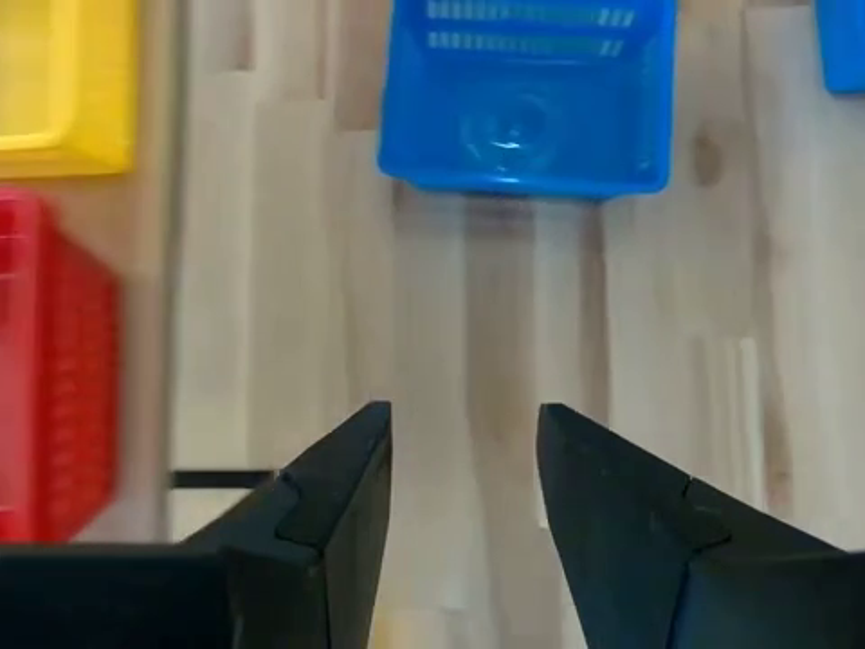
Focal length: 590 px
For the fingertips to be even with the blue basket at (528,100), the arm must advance 12 in.
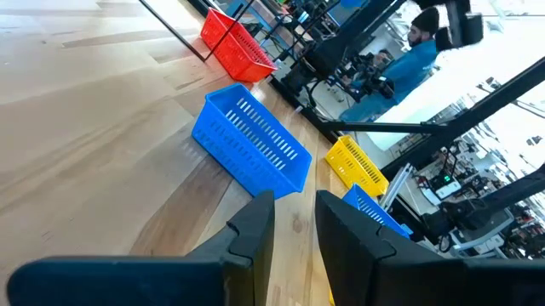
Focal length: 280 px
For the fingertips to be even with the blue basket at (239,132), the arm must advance 8 in.
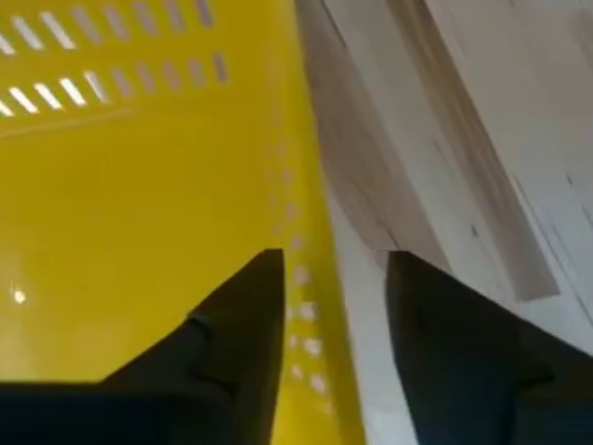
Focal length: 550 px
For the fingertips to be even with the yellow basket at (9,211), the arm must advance 2 in.
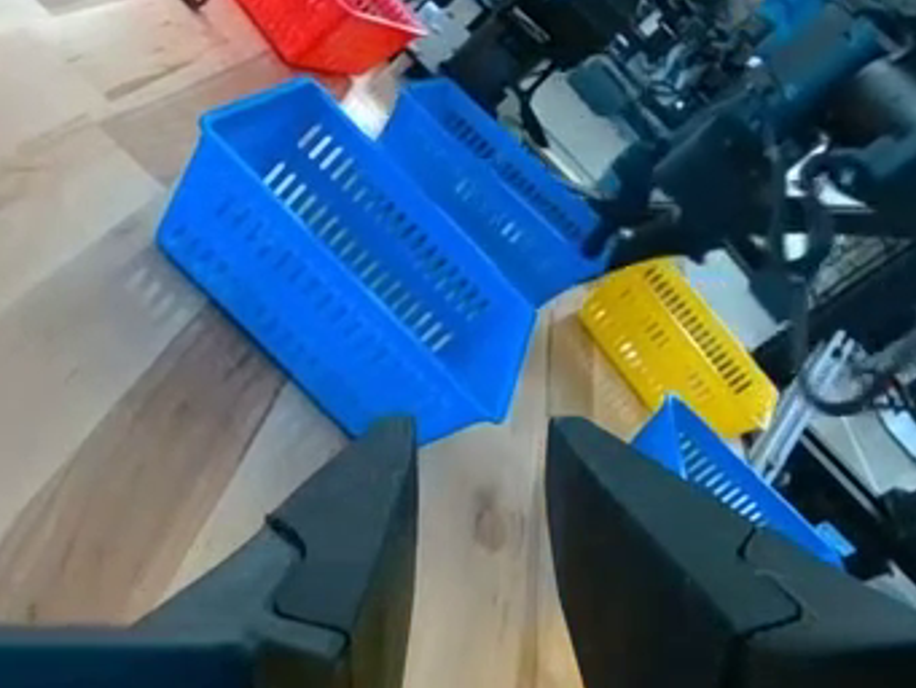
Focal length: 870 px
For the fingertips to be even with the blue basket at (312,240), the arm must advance 8 in.
